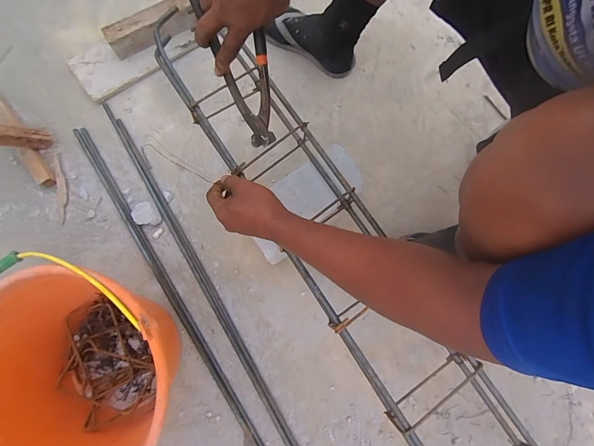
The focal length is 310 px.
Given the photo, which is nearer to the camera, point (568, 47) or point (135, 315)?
point (568, 47)

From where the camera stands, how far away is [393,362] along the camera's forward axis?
2.108 feet

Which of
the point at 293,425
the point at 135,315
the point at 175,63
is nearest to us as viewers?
the point at 135,315

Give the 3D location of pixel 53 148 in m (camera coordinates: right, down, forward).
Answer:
(-0.545, -0.168, 0.703)

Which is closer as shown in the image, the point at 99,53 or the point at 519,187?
the point at 519,187

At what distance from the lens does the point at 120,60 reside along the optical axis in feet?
2.420

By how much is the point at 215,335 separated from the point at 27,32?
86.3 centimetres

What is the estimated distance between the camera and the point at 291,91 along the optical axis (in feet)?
2.481

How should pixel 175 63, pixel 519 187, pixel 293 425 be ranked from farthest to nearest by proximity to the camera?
pixel 175 63 > pixel 293 425 > pixel 519 187

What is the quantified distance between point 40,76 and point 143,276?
1.808 ft

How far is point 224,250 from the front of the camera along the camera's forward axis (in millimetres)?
674

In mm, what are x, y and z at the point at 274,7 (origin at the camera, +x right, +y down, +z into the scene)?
(-24, -225, 329)

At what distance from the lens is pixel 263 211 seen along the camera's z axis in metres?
0.382

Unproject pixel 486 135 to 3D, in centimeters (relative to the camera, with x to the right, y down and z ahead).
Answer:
(45.1, -20.8, 74.8)

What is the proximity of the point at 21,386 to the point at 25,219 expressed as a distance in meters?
0.359

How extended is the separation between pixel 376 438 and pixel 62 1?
4.100 feet

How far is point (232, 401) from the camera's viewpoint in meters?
0.608

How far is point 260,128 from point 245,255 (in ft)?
1.031

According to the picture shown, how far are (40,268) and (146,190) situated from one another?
293 millimetres

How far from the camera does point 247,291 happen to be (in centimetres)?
65.6

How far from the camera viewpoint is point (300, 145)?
1.875 ft

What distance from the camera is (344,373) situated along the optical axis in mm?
632

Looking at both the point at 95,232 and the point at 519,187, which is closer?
the point at 519,187
